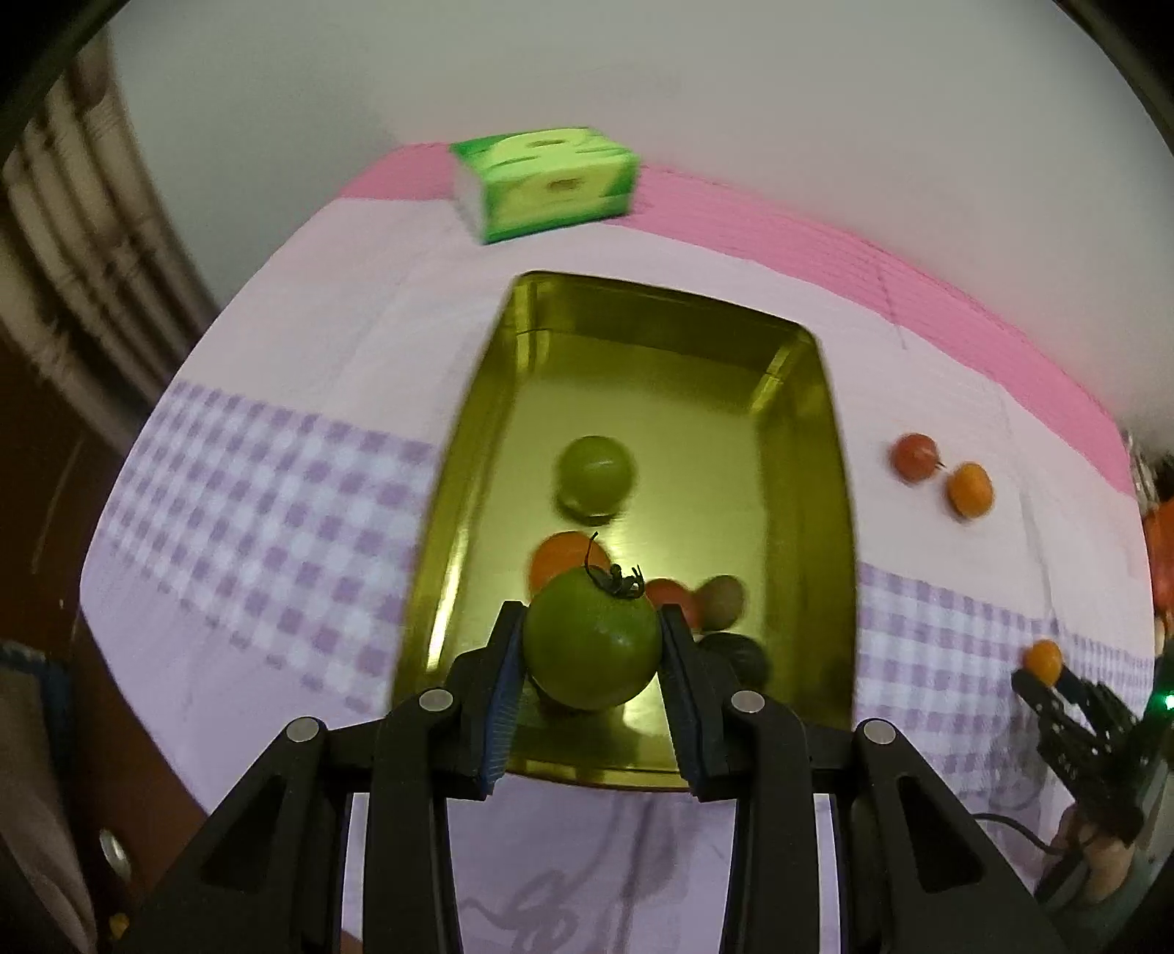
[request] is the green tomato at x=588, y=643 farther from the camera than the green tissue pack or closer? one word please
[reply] Closer
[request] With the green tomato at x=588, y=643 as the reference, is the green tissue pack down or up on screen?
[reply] Up
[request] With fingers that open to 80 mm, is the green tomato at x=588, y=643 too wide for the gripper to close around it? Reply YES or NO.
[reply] NO
